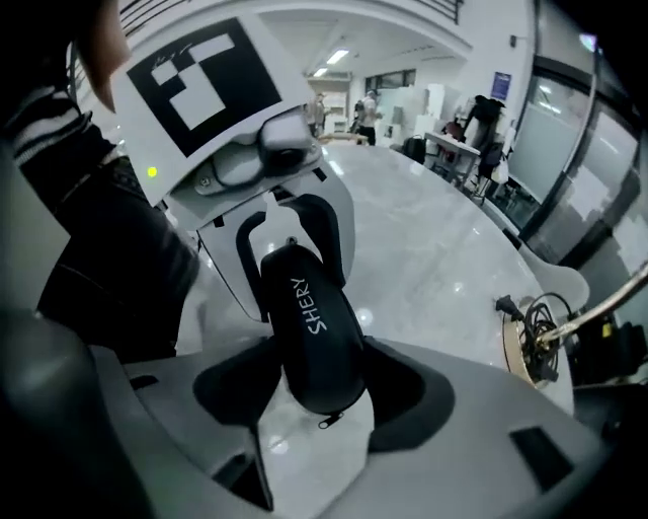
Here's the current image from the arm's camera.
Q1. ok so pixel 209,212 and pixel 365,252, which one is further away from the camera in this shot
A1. Pixel 365,252.

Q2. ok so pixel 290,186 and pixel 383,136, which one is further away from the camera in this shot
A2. Pixel 383,136.

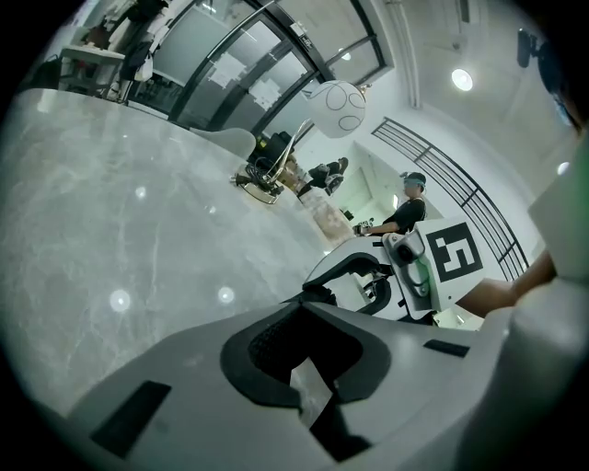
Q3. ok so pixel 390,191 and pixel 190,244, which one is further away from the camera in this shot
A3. Pixel 390,191.

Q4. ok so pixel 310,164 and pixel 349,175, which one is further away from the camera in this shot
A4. Pixel 349,175.

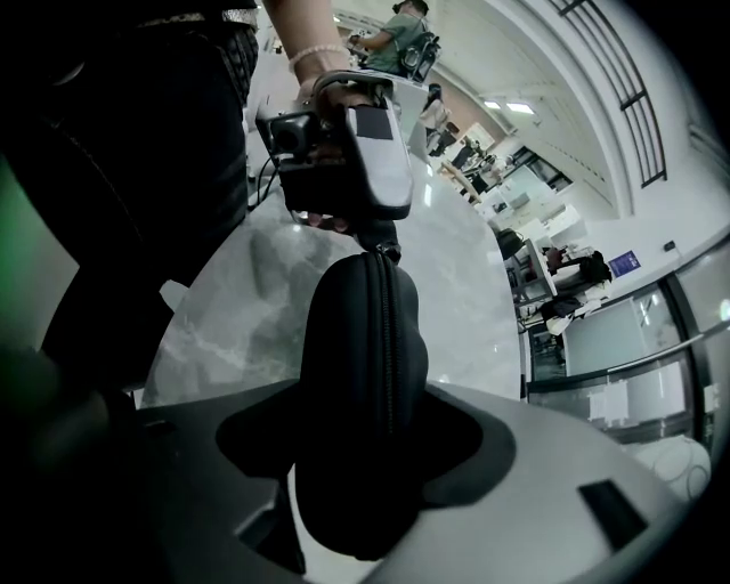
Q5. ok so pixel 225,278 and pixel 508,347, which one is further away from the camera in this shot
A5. Pixel 508,347.

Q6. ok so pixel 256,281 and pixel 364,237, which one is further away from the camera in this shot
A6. Pixel 256,281.

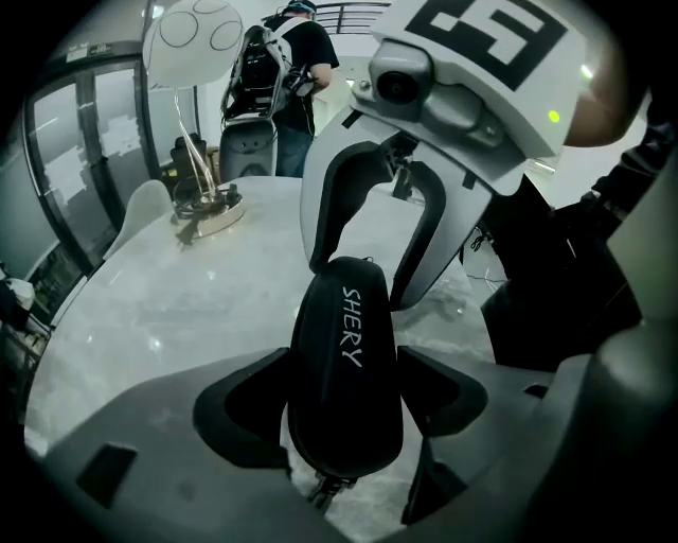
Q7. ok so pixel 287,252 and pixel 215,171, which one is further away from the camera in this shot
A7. Pixel 215,171.

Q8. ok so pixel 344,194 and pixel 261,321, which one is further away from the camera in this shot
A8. Pixel 261,321.

